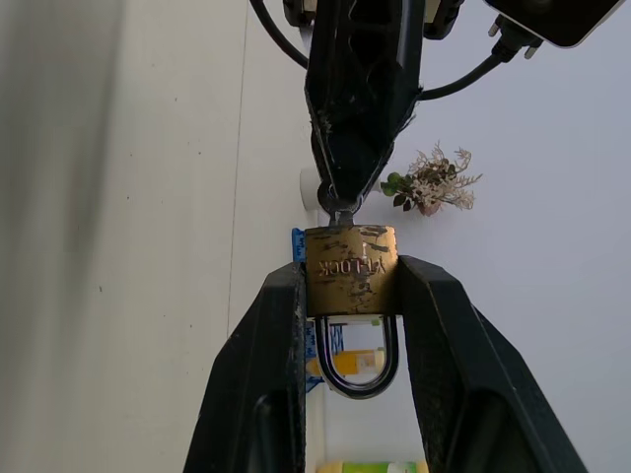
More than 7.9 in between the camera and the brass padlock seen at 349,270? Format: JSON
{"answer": false}
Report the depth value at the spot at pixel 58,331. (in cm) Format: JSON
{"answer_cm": 15.1}
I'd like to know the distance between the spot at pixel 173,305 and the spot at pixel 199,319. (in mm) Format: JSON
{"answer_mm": 36}
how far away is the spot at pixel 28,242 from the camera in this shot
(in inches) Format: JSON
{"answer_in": 5.5}
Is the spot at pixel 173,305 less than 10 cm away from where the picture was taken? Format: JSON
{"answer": false}
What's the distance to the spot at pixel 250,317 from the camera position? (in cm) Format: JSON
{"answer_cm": 7.5}
